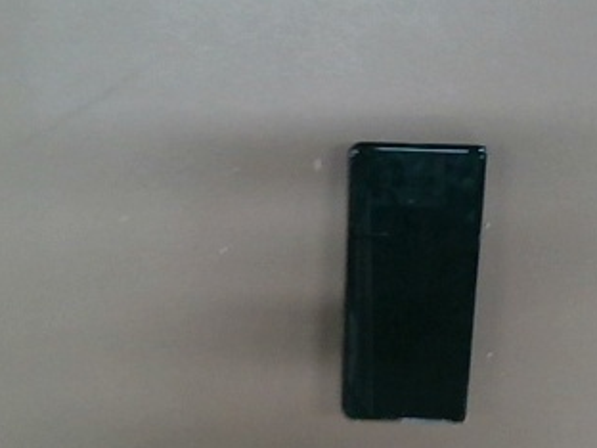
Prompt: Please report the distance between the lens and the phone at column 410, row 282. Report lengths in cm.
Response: ~39.4 cm

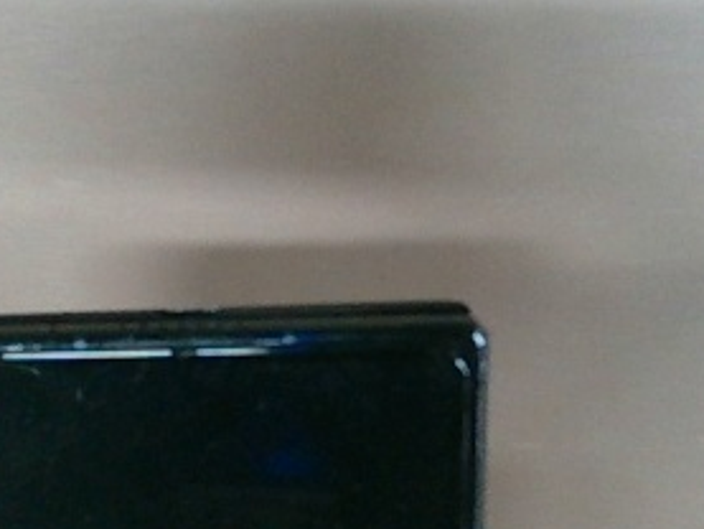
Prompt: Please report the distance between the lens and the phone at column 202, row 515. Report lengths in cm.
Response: ~12.0 cm

